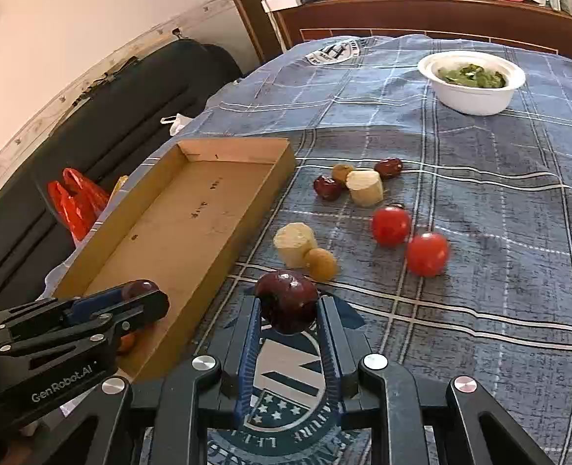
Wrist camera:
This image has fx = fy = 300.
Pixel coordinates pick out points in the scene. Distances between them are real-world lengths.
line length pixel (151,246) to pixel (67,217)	0.87 m
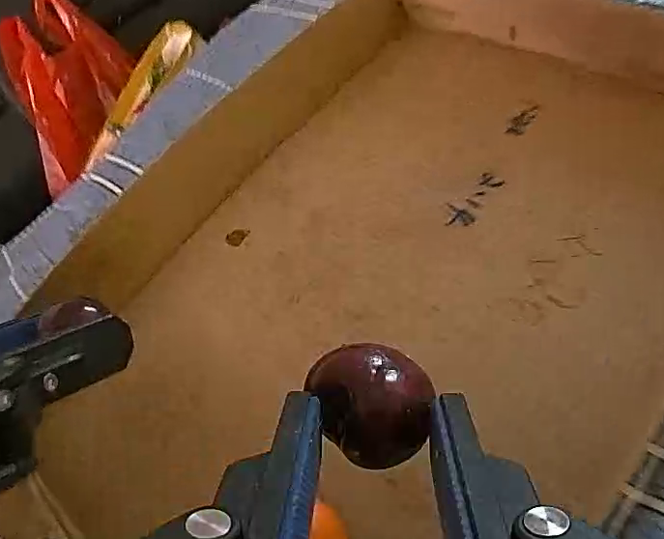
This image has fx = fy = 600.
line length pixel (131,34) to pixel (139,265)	0.89 m
